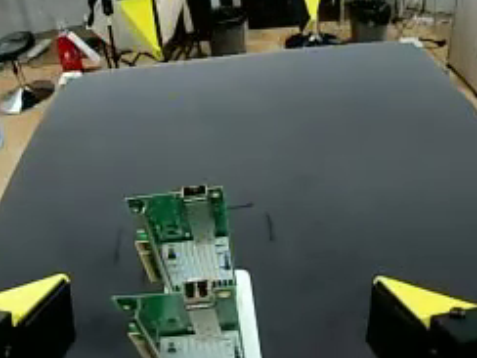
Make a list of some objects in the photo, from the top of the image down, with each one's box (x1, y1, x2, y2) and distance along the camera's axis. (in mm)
- black trash can: [211, 6, 246, 57], 2270 mm
- green circuit board: [127, 186, 235, 291], 283 mm

